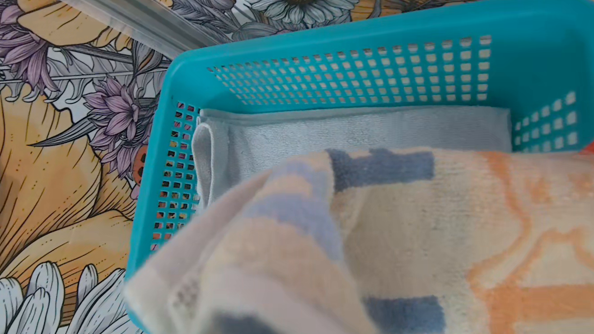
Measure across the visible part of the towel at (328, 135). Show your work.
Real size ~ 25.9 cm
Opposite edges: (194, 161), (484, 106)
Size in the image = sqrt((484 - 194)**2 + (161 - 106)**2) = 295 px
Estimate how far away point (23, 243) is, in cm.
30.5
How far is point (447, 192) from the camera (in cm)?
11.0
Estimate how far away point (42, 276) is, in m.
0.319
